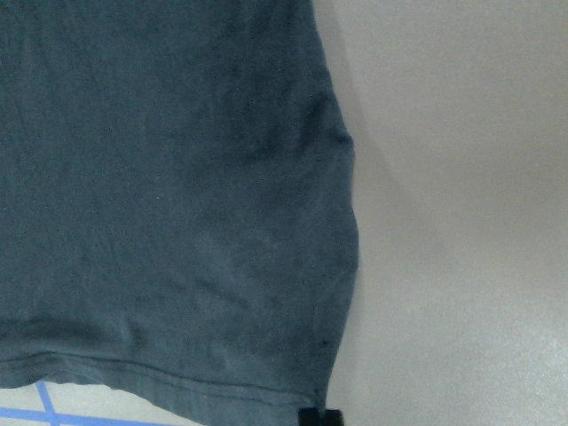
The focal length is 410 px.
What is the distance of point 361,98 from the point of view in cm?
19.1

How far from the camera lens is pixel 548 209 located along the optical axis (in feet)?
0.59

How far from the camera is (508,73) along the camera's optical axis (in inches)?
6.70

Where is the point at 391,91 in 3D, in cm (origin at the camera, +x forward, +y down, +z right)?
(18.6, -5.4, 4.8)

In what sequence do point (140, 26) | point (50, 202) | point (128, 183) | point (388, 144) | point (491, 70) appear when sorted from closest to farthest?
point (491, 70) → point (388, 144) → point (140, 26) → point (128, 183) → point (50, 202)

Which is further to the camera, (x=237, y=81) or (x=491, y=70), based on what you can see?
(x=237, y=81)

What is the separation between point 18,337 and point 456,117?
1.082 ft

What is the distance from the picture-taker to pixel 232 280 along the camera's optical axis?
236 mm

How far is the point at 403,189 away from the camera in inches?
7.74

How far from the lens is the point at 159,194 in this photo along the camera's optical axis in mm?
239

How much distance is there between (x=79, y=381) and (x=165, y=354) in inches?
3.50

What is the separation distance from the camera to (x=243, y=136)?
0.21 metres

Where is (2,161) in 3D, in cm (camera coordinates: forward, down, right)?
(27.2, -3.3, -18.8)

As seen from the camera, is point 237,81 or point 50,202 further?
point 50,202

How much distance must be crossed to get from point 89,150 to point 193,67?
0.09 m

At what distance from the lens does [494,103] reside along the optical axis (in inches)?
6.88

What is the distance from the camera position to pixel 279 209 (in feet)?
0.70

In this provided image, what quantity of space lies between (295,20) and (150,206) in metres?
0.13

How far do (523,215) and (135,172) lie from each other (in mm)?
204

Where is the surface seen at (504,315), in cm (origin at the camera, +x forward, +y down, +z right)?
(19.7, 5.0, 10.6)

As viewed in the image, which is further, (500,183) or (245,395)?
(245,395)

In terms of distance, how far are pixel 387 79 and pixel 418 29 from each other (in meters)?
0.02

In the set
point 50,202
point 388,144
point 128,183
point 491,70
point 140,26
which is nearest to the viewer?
point 491,70
